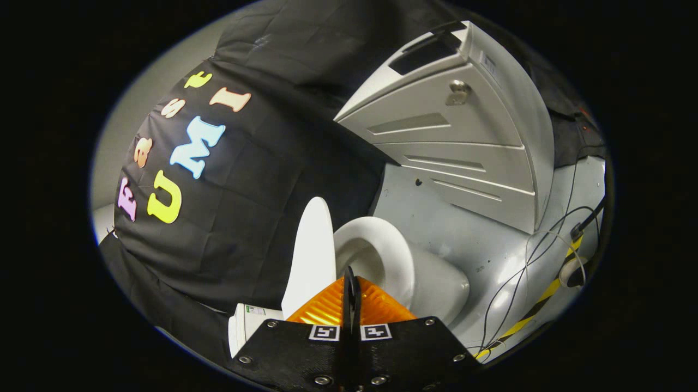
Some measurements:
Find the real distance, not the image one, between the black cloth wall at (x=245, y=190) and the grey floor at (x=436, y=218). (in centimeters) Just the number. 99.2
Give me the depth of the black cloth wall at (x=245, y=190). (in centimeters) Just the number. 85.3
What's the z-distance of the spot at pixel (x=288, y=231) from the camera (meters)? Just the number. 0.975
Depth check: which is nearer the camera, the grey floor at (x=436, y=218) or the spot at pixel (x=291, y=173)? grey floor at (x=436, y=218)
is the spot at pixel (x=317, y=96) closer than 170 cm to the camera Yes.
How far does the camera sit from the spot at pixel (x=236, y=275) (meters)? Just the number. 0.823
